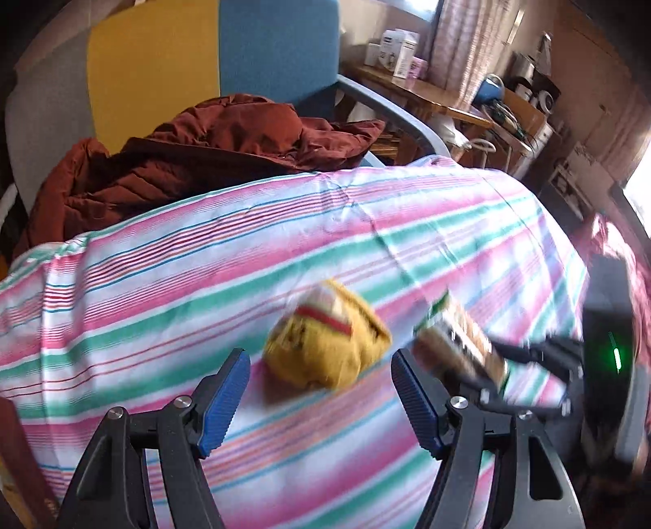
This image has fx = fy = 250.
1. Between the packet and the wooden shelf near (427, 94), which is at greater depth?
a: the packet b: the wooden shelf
b: the wooden shelf
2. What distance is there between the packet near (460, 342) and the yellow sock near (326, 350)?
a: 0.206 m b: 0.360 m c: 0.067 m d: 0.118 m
d: 0.118 m
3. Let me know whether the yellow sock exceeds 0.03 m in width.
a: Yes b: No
a: Yes
